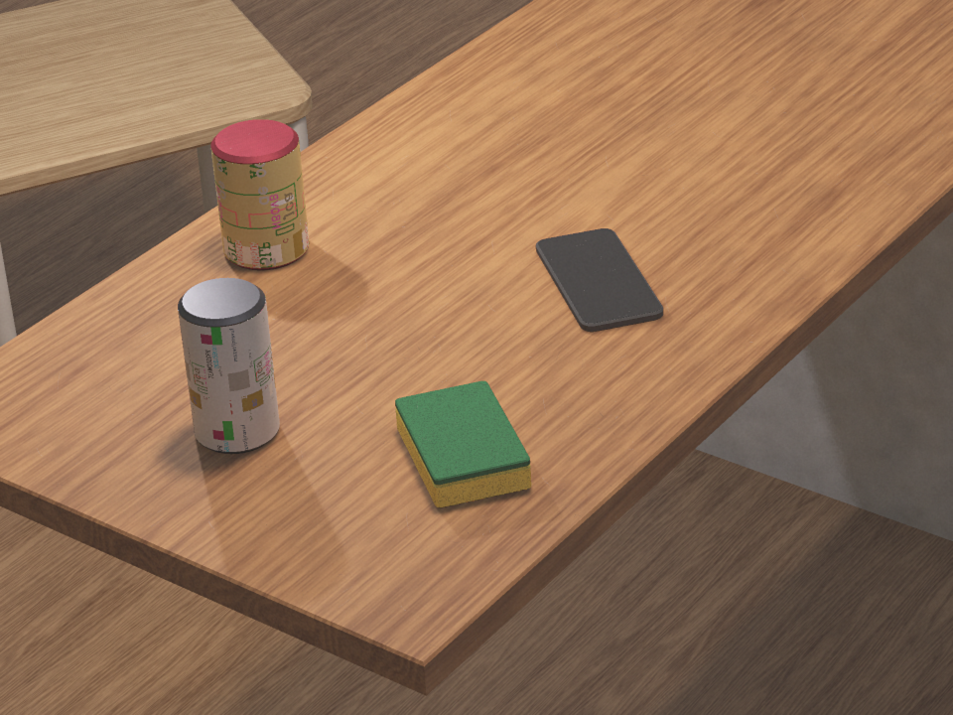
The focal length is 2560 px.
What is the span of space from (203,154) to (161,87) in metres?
0.392

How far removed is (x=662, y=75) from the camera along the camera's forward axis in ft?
8.022

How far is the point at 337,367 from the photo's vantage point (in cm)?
204.4

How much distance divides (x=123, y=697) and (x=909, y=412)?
939 mm

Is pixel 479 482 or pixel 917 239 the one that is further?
pixel 917 239

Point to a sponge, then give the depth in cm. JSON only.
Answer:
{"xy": [463, 444], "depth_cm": 189.7}

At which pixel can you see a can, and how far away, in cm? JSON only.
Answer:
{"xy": [260, 194], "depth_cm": 213.2}

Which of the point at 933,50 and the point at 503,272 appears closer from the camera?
the point at 503,272

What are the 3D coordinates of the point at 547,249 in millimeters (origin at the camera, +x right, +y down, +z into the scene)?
(60, -91, 2167)

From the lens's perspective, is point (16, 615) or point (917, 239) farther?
point (16, 615)

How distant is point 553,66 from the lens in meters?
2.474

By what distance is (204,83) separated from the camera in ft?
9.917

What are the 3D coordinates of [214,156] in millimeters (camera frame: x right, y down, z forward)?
(-218, -168, 2134)

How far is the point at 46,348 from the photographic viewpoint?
2.090 meters

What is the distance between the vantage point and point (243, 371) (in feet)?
6.260

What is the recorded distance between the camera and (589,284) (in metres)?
2.116

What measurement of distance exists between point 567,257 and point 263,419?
1.134 ft

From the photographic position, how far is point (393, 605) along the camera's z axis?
5.858 feet

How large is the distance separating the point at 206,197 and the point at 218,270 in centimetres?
128.0
